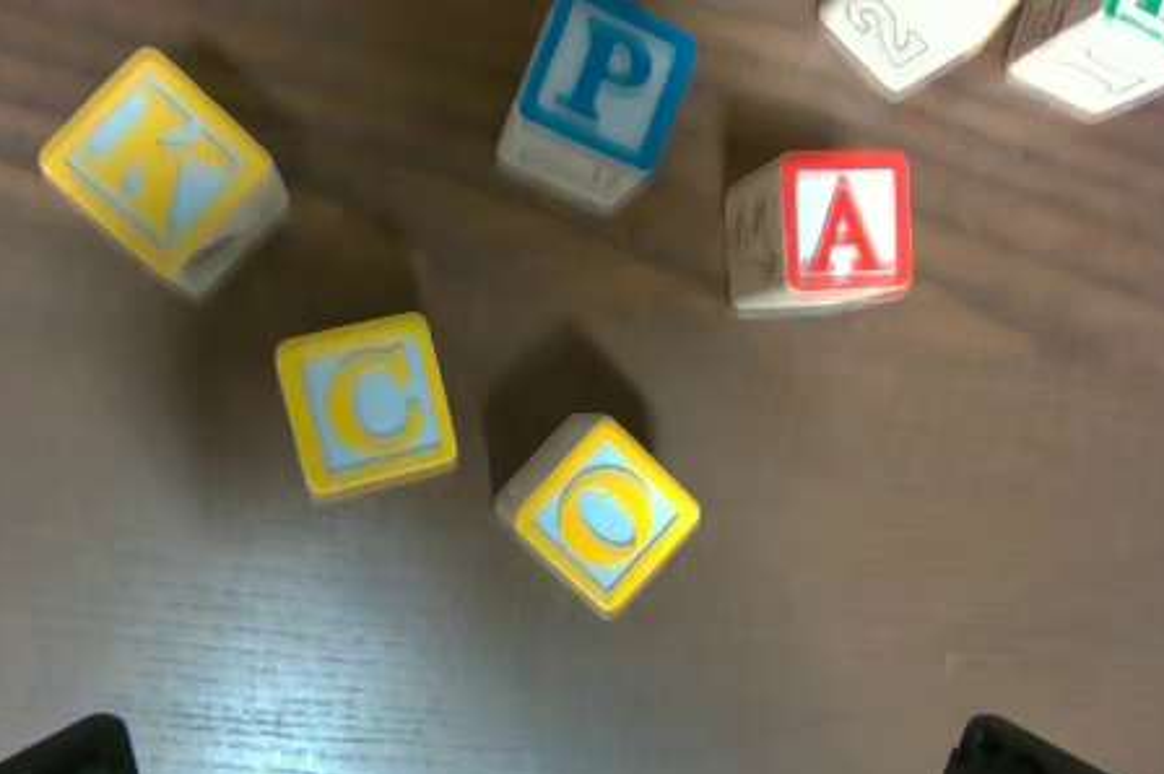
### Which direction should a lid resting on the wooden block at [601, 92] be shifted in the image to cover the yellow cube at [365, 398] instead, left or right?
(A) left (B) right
A

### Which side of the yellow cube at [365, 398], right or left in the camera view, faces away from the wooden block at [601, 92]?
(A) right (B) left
B

